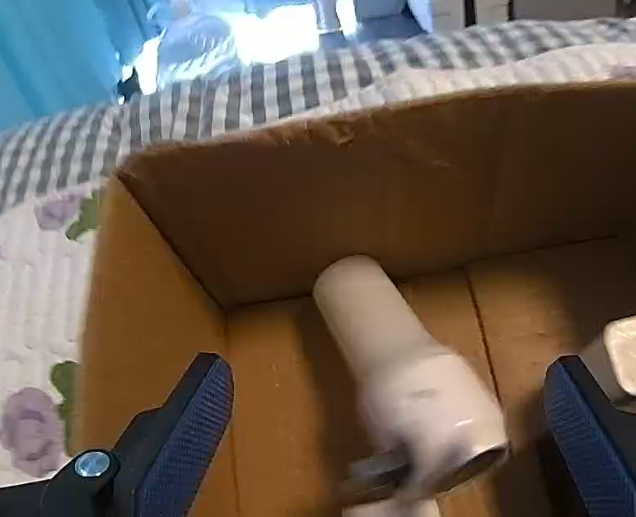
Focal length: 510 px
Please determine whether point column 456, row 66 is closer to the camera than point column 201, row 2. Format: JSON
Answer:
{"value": true}
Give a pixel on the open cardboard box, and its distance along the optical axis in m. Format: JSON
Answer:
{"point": [273, 193], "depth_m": 0.167}
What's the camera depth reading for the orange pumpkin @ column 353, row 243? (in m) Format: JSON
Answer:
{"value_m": null}
